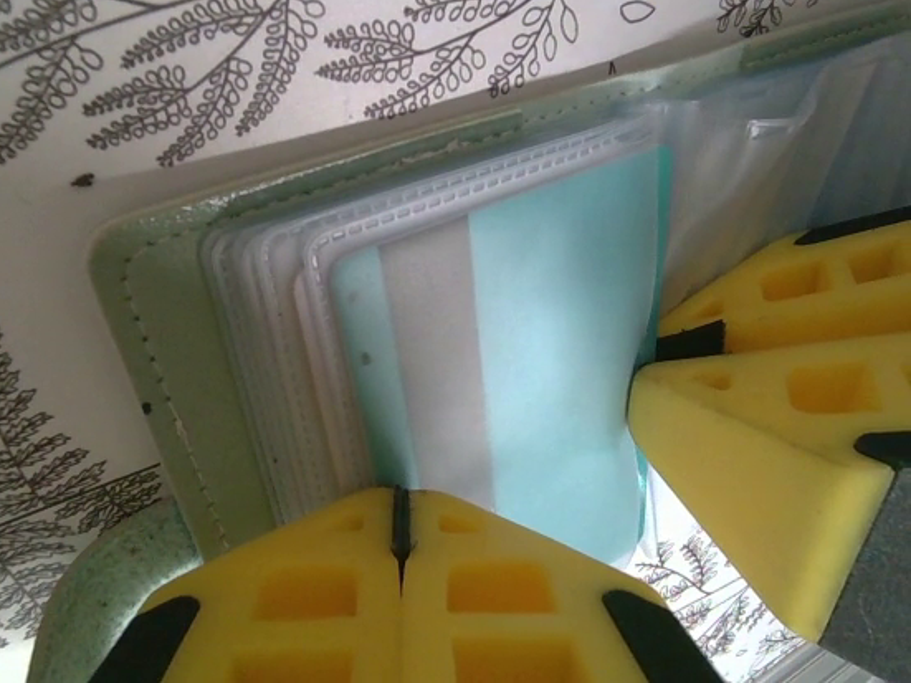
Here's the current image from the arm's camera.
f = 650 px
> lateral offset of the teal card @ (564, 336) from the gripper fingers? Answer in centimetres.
2.5 to the right
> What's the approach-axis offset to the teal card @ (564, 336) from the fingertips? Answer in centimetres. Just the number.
1.6
